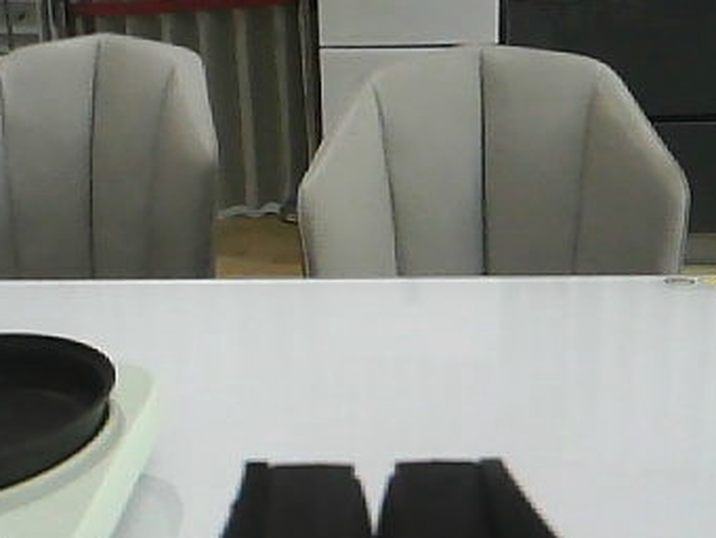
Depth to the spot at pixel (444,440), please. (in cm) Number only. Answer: 63.2
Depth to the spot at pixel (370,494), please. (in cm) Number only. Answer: 56.8
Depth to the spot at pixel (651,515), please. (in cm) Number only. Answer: 54.2
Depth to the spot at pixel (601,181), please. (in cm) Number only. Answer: 129.6
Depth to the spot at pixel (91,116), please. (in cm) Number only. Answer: 168.2
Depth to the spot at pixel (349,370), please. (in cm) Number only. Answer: 74.0
